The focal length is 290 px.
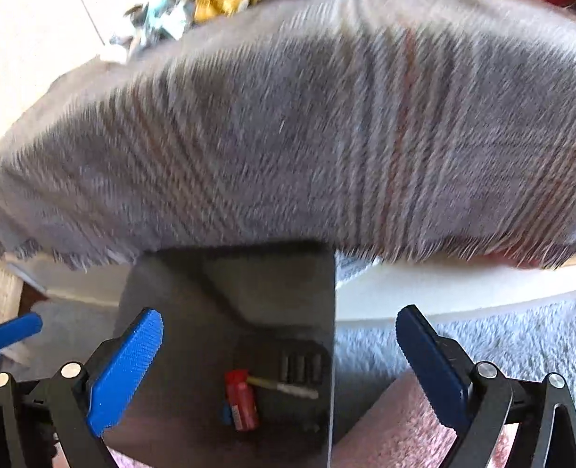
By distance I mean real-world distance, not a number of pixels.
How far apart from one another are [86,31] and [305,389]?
988 millimetres

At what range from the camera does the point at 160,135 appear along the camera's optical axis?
0.129 m

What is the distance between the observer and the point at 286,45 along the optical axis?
96 mm

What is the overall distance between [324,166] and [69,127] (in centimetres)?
15.2

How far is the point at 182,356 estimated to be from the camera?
196 mm

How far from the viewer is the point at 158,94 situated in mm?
111

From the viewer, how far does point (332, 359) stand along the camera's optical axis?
0.172 metres

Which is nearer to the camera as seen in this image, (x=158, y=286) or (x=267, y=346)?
(x=267, y=346)

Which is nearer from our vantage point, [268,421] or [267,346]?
[268,421]

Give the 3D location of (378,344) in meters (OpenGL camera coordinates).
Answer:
(0.129, -0.157, -0.378)

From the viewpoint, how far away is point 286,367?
0.575 ft

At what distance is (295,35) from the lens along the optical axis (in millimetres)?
96

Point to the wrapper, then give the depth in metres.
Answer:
[241, 398], 0.166 metres

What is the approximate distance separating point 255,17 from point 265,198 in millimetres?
116

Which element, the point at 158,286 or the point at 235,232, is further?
the point at 158,286

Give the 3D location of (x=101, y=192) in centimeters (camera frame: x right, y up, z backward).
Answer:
(-13.0, 2.9, -17.2)

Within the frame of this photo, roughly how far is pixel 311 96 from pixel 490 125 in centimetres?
8.7

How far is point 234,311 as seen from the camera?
207mm
